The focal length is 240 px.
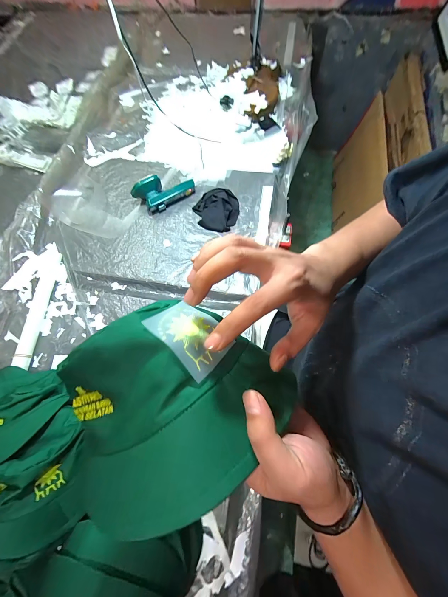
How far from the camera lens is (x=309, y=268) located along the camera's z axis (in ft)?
0.698

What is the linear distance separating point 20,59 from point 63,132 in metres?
0.620

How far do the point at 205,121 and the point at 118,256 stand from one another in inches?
22.15

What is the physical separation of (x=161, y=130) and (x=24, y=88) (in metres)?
0.722

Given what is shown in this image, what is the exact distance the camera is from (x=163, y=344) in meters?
0.183

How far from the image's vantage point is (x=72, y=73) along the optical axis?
1.078 m

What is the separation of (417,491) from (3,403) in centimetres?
60.6

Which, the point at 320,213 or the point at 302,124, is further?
the point at 320,213

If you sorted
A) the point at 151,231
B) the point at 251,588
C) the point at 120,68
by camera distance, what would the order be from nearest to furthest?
the point at 251,588
the point at 151,231
the point at 120,68

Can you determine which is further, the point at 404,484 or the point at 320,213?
the point at 320,213

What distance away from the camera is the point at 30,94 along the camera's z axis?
1.022 meters

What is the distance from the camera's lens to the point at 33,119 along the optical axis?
3.046 ft

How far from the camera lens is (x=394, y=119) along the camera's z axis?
1.339 meters

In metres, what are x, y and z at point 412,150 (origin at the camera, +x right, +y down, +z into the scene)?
(0.942, -0.741, 1.191)

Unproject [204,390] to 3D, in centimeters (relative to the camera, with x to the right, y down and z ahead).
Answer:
(-1.5, 7.0, 18.1)

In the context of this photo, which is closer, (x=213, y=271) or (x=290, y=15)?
(x=213, y=271)

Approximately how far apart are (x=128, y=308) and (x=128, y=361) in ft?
1.599

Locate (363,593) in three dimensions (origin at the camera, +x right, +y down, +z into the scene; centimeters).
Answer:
(12.0, 25.4, 20.6)

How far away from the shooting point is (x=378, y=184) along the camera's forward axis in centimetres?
144.3

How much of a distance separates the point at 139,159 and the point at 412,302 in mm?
941

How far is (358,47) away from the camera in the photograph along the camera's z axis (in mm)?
1305

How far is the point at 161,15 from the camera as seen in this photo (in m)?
1.237

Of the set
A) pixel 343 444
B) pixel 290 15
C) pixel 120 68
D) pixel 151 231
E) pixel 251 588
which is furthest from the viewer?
pixel 290 15
